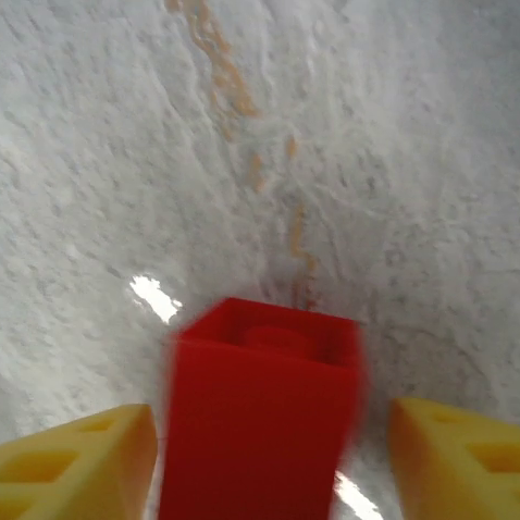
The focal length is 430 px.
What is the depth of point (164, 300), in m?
0.104
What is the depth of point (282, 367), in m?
0.067
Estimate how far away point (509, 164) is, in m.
0.086
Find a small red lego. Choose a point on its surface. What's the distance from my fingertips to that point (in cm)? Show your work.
Where the fingertips would meet: pixel (270, 420), depth ≈ 9.3 cm
Small red lego: pixel (265, 392), depth ≈ 6.8 cm
Ahead = object depth − fingertip depth = 6.8 − 9.3 = -2.5 cm
Right of the fingertips ≈ -0.1 cm
Down from the fingertips ≈ -1.4 cm
Distance = √(ahead² + right² + down²) = √((-2.5)² + (-0.1)² + (-1.4)²) = 2.9 cm
